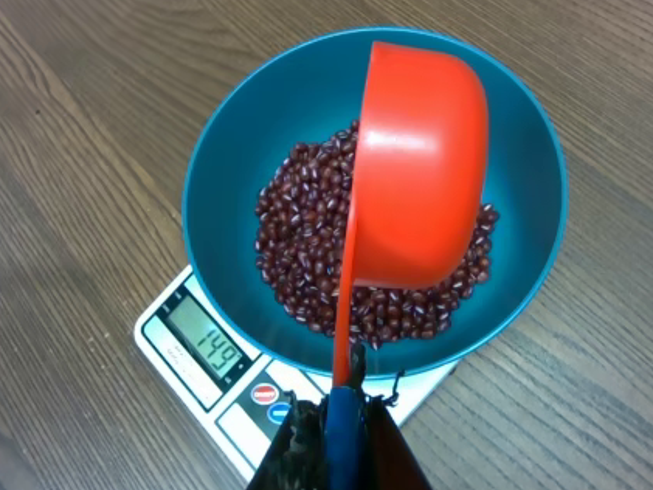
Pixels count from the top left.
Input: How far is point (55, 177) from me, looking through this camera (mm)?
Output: 376
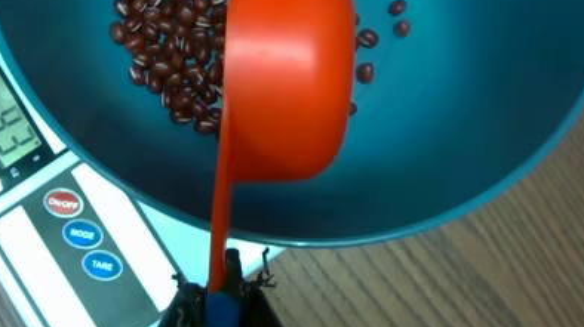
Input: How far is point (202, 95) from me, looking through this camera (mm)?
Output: 170
